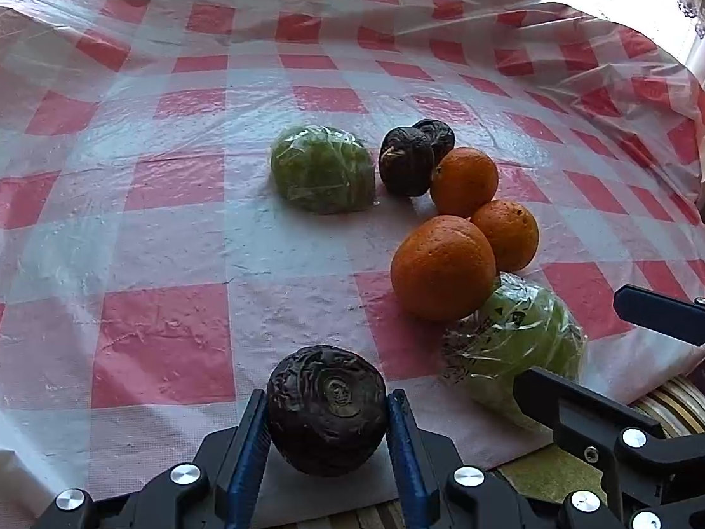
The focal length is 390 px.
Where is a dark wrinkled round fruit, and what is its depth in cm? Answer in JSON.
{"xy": [323, 393], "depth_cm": 10.8}
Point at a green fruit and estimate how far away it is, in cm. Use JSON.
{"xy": [323, 171], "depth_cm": 18.8}
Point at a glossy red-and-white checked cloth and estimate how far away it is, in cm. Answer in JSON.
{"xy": [73, 269], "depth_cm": 15.8}
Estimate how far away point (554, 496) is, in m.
0.122
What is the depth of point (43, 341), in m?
0.133
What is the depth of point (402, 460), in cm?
8.9
